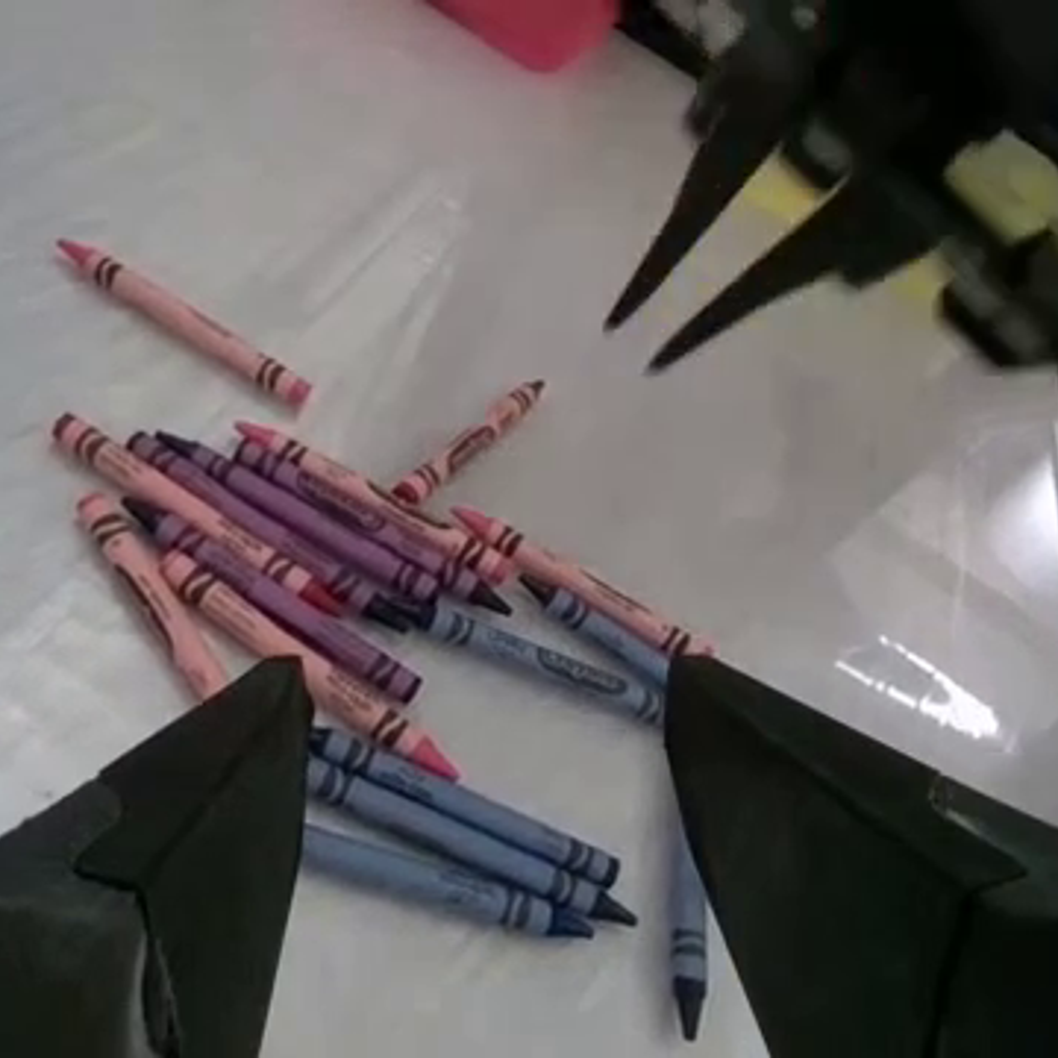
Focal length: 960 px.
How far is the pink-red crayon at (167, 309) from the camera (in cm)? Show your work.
Real size ~ 9.4 cm
Edge pixels: (61, 242), (306, 398)
Size in pixels = sqrt((306 - 61)**2 + (398 - 242)**2) = 290 px
Depth = focal length * real size / size in pixels = 960 * 9.4 / 290 = 31.1 cm
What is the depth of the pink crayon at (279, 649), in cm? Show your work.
Real size ~ 9.1 cm
Edge pixels: (163, 567), (457, 777)
Size in pixels = sqrt((457 - 163)**2 + (777 - 567)**2) = 361 px
Depth = focal length * real size / size in pixels = 960 * 9.1 / 361 = 24.2 cm
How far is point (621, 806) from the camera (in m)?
0.261
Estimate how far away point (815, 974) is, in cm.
7.5
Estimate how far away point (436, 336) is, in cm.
36.0
